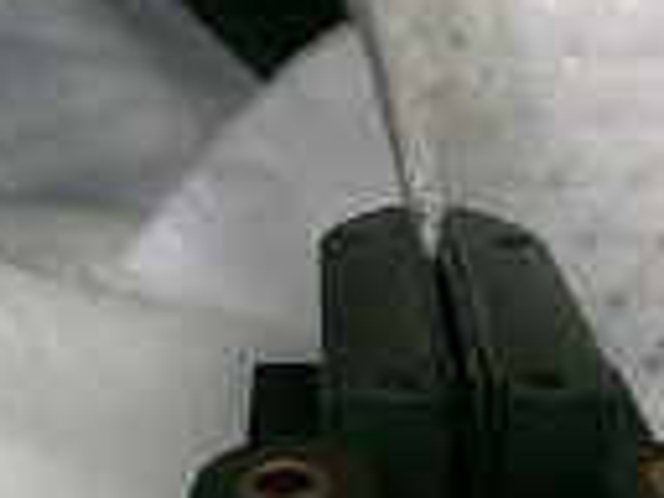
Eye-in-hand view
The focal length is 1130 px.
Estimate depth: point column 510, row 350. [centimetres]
Maybe 7.9 cm.
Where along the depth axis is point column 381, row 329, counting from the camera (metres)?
Its depth is about 0.084 m.
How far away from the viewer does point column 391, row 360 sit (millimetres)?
Its depth is about 80 mm.
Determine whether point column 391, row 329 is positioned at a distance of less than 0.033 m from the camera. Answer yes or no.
No
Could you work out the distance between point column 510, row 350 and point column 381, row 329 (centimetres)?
My estimate is 1.0 cm.
